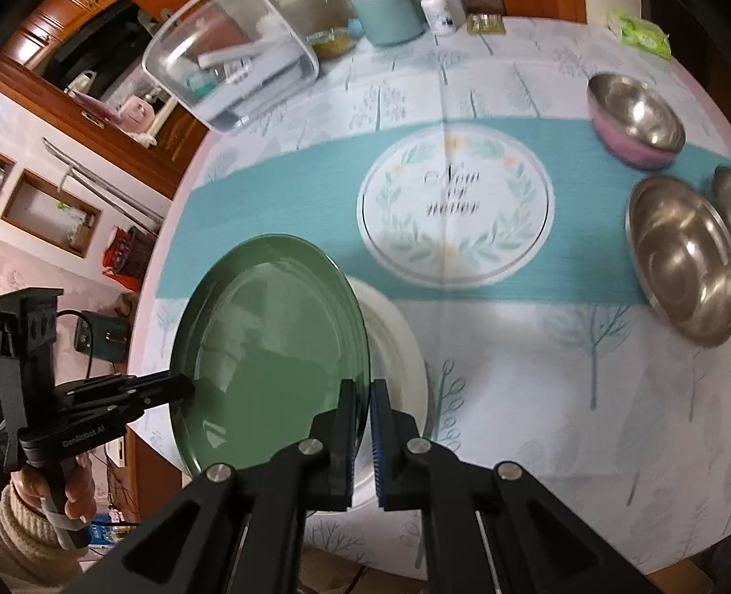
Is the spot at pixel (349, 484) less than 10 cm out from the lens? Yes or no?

Yes.

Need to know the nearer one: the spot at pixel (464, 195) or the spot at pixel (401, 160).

That would be the spot at pixel (464, 195).

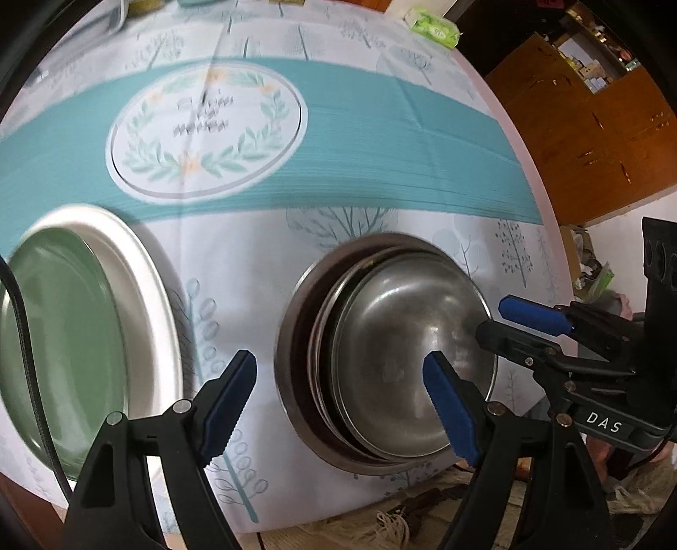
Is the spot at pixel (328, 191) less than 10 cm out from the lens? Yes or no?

No.

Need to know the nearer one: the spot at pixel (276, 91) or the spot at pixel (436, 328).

That would be the spot at pixel (436, 328).

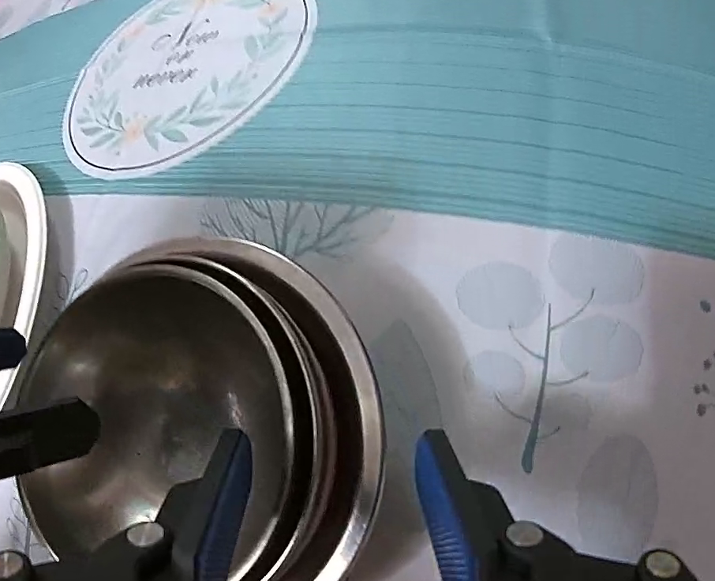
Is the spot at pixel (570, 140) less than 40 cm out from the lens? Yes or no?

Yes.

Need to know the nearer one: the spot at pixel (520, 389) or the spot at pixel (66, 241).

That would be the spot at pixel (520, 389).

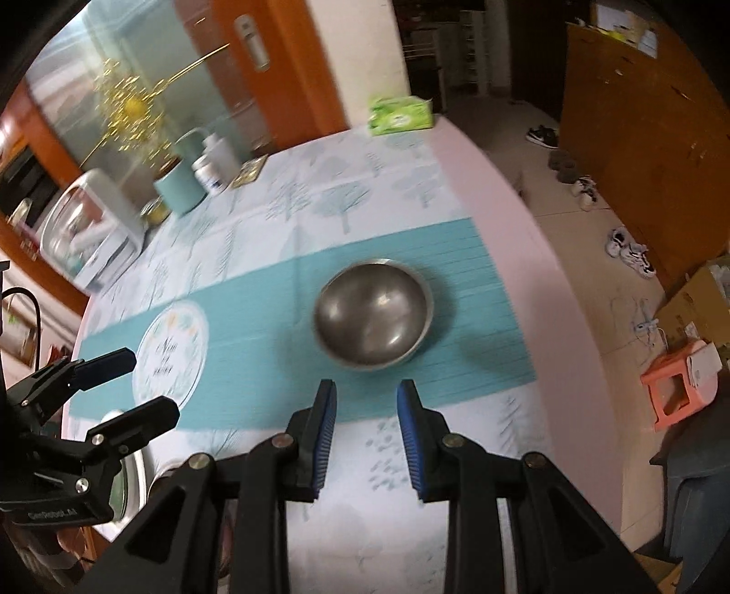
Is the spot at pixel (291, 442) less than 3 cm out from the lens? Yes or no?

No.

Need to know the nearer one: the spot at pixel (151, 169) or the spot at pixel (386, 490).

That would be the spot at pixel (386, 490).

